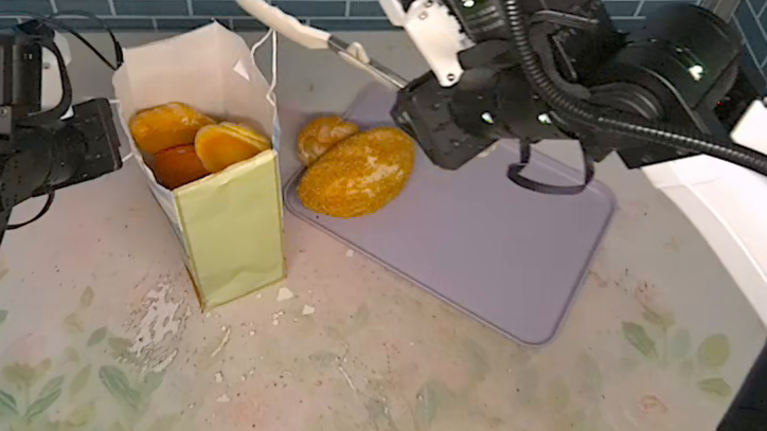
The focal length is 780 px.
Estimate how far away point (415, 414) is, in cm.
86.5
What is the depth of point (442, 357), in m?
0.91
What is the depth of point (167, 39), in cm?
86.4
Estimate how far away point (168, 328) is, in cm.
92.9
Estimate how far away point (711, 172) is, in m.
0.40
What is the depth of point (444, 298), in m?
0.94
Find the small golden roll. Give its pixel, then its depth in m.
(316, 138), 1.044 m
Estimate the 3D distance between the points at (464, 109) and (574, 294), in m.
0.51
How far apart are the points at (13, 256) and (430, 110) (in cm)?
66.4
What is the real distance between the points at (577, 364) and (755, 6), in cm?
63.3
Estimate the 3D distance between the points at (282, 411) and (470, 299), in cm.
26.0
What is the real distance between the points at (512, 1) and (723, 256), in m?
0.19
